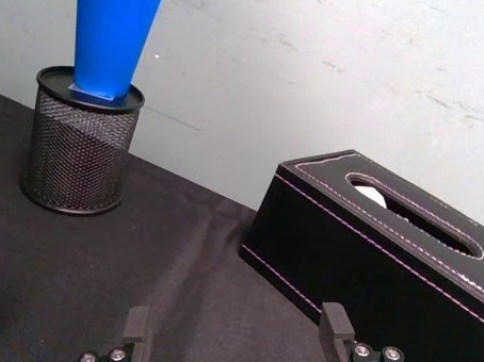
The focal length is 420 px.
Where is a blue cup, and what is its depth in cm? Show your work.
Position in the image: (116, 10)
Opposite edges: (77, 27), (141, 49)
Size in the image = sqrt((141 - 77)**2 + (49 - 27)**2) = 68 px
Actual size ~ 4.9 cm
Depth = focal length * actual size / size in the image = 420 * 4.9 / 68 = 30.3 cm
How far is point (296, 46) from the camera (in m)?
0.612
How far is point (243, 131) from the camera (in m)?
0.690
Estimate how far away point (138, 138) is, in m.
0.768
